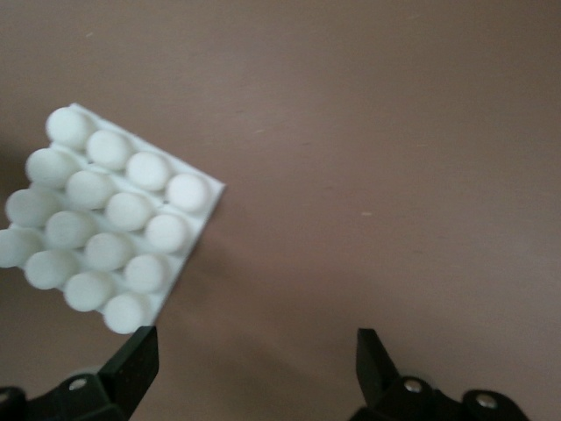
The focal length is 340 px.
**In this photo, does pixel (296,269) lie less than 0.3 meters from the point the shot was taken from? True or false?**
true

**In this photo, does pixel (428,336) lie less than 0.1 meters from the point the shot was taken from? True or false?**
false

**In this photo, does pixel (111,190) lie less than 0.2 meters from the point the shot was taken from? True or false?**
false

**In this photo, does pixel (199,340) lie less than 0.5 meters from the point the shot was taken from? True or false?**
true

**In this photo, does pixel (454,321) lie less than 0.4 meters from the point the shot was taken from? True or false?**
true

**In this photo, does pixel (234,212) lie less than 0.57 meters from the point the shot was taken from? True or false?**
true

